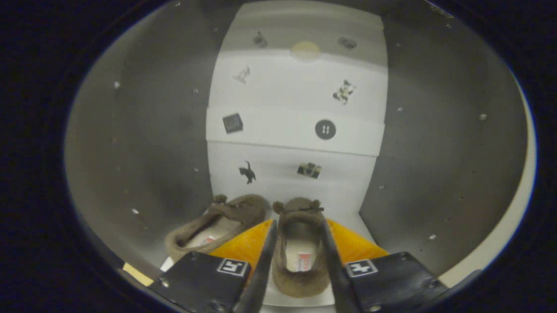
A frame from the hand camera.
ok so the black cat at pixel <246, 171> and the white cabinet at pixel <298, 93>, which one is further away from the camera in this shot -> the black cat
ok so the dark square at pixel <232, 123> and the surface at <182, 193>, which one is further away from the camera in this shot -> the dark square at pixel <232, 123>
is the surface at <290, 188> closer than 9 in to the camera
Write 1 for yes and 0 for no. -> 0
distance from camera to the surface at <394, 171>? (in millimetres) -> approx. 222 mm
